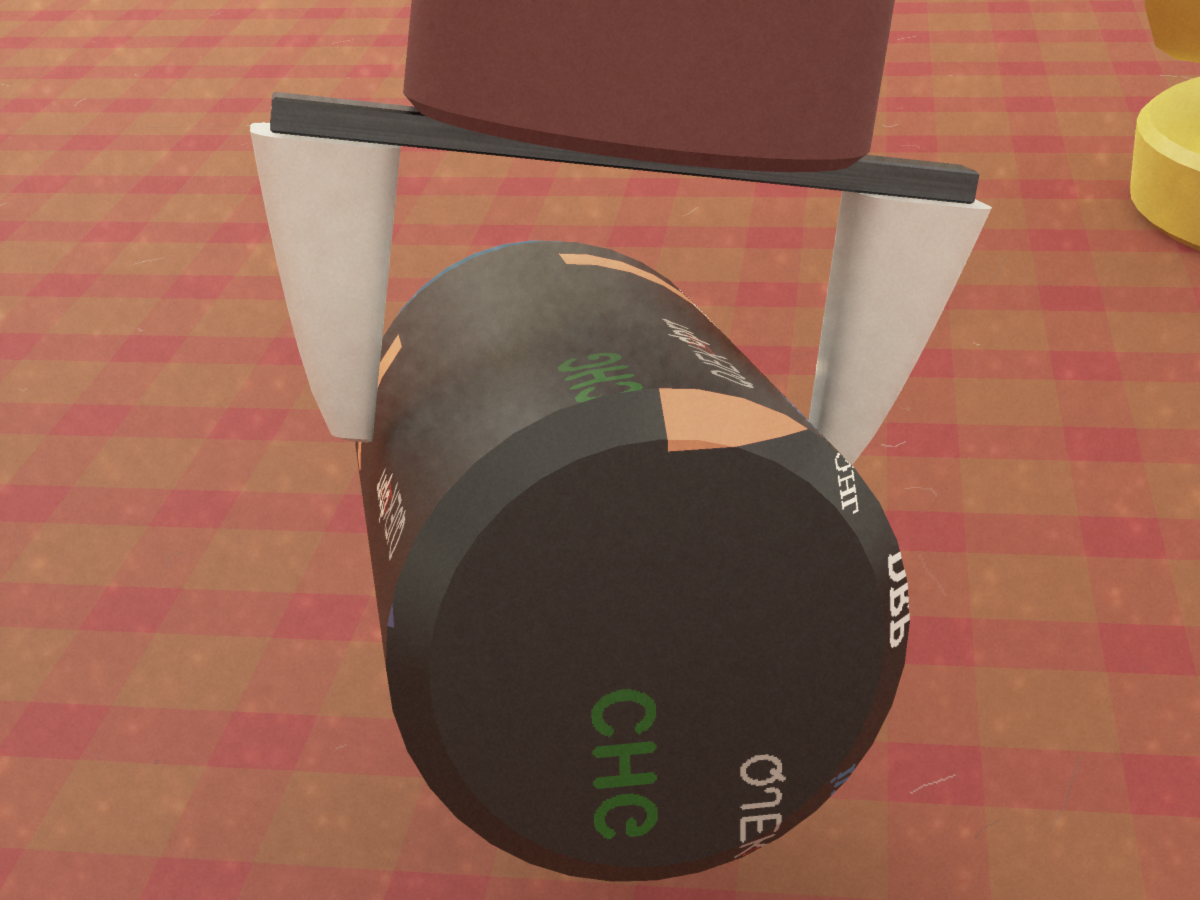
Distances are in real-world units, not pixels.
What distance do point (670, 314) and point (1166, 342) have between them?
32.2 cm

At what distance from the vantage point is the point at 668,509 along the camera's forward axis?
0.876 ft

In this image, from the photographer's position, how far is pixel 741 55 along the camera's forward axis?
0.916 feet

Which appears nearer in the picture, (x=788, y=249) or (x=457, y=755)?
(x=457, y=755)

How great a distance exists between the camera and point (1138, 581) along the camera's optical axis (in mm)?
473

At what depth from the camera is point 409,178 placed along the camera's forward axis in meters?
0.761

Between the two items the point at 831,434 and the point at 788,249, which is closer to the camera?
the point at 831,434

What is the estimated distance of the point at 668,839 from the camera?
0.283 meters

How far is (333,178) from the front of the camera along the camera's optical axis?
1.002ft

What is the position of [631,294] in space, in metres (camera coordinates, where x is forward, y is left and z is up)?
(0.332, -0.006, 0.028)

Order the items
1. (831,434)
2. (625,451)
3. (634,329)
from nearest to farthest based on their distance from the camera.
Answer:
(625,451) < (634,329) < (831,434)

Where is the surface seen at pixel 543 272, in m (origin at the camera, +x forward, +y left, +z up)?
(0.347, 0.011, 0.034)

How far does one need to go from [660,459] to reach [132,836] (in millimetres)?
197

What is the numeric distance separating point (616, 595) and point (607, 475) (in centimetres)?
1.9

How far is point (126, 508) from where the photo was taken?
0.531 metres

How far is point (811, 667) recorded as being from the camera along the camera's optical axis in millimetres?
278

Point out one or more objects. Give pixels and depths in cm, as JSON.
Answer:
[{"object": "jar", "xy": [617, 571], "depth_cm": 26.8}]

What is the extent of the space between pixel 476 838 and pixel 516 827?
123mm
